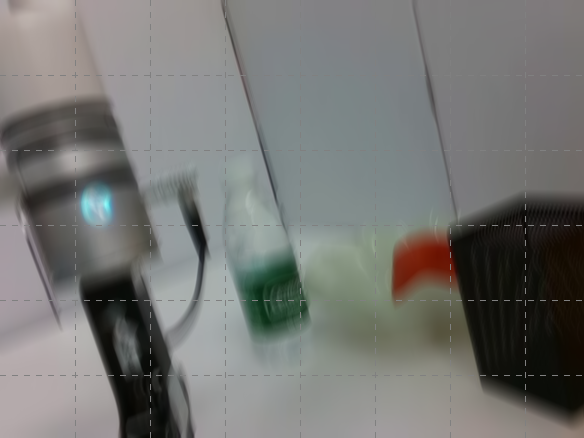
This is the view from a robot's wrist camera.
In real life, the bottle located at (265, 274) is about 17.6 centimetres long.
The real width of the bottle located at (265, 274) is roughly 5.8 centimetres.
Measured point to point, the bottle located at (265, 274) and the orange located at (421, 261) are 13.4 centimetres apart.
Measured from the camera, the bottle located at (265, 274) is 47.6 centimetres away.
